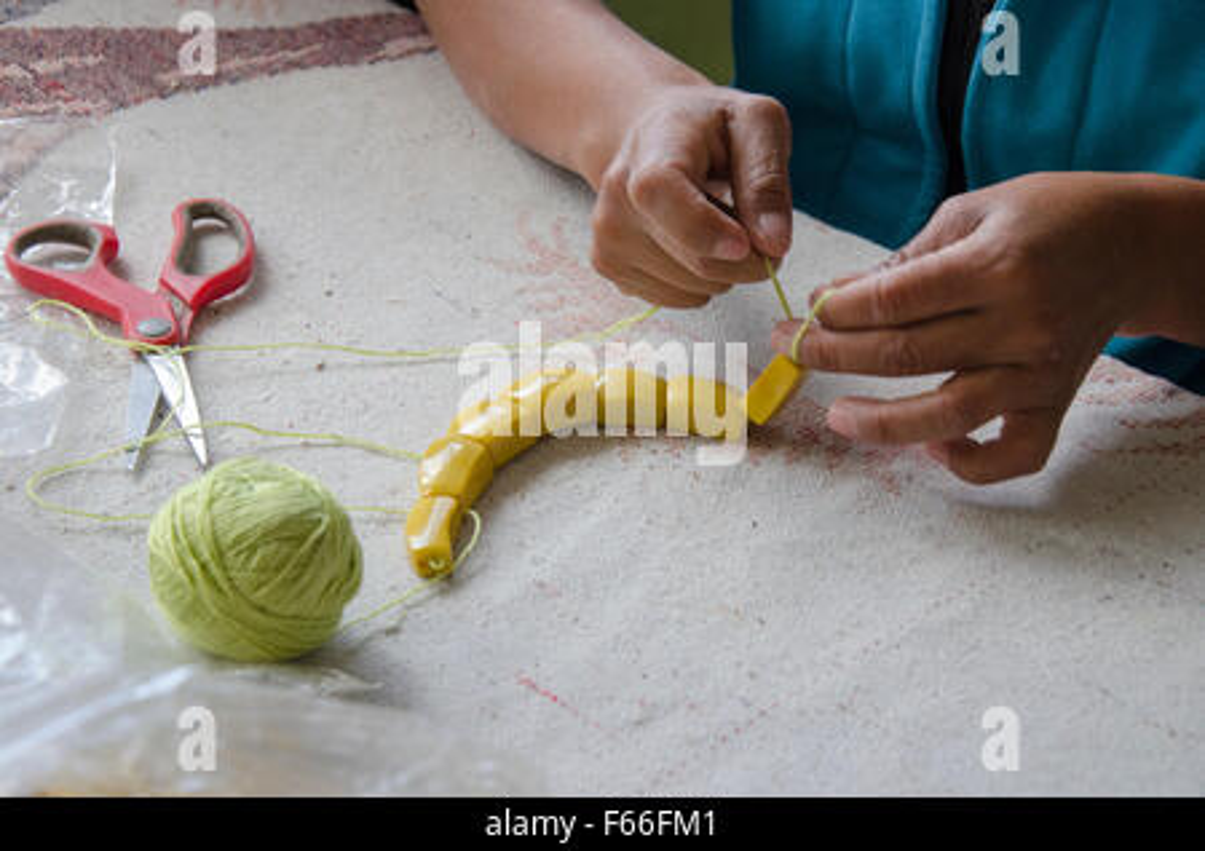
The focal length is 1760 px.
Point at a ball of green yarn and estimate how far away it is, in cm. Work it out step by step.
Position in the image: (253, 560)
Edge pixels: (148, 539), (357, 584)
Apparent size = sqrt((357 - 148)^2 + (584 - 539)^2) = 214 px
True size: about 6.2 cm
Distance from the camera = focal length * true size / apparent size = 1760 * 6.2 / 214 = 51.0 cm
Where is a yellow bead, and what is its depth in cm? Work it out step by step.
Position in the image: (494, 429)
Edge pixels: (459, 413), (531, 445)
Apparent size = sqrt((531 - 459)^2 + (445 - 413)^2) = 79 px
True size: about 2.7 cm
Distance from the camera = focal length * true size / apparent size = 1760 * 2.7 / 79 = 60.2 cm
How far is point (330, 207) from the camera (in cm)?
72.2
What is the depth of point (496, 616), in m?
0.56
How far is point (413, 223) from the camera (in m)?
0.72
